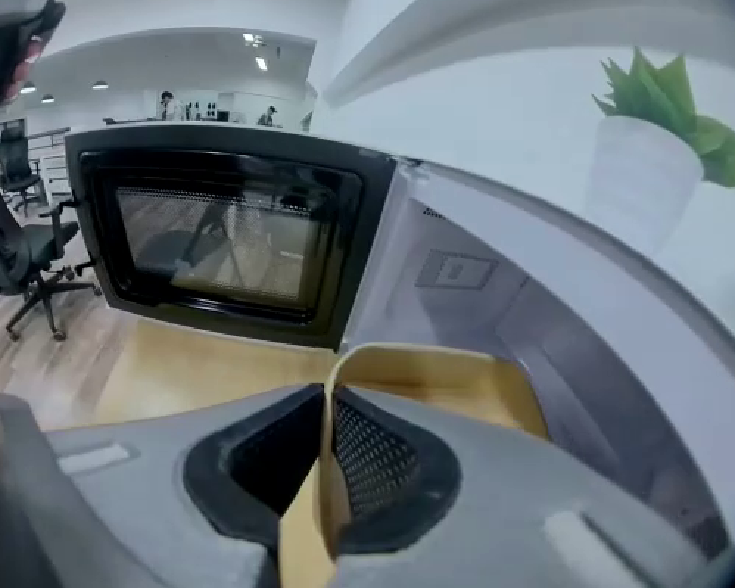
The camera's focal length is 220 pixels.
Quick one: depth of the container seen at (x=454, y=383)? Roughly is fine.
16 centimeters
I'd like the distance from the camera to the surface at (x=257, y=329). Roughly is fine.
27 centimeters
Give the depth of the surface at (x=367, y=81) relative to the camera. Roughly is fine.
109 centimeters
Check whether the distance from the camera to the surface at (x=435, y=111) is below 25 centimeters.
nope
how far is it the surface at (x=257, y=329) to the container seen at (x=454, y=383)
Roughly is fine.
24 centimeters
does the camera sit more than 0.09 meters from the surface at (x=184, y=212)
yep
